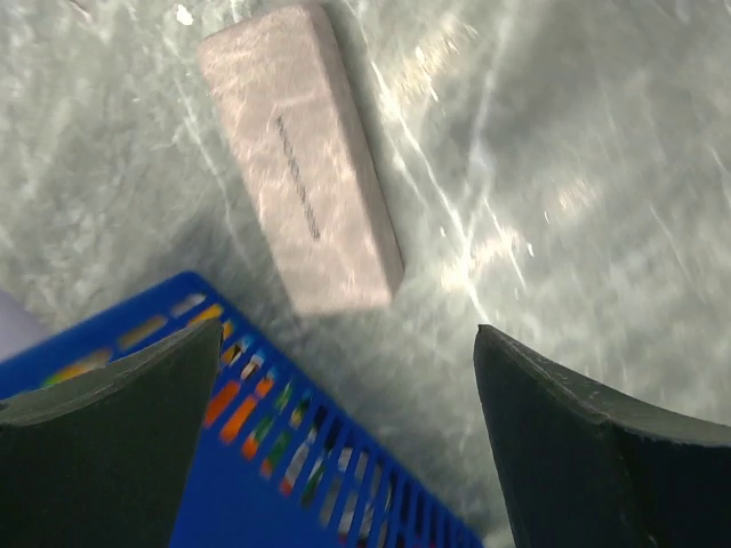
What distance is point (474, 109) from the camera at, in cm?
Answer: 22.6 centimeters
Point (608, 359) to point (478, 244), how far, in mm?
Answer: 106 millimeters
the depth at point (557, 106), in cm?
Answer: 21.5 centimeters
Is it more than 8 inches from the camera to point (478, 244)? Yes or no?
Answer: yes
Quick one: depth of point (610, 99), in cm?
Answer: 20.7 centimeters
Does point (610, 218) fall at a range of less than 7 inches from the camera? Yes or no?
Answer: no
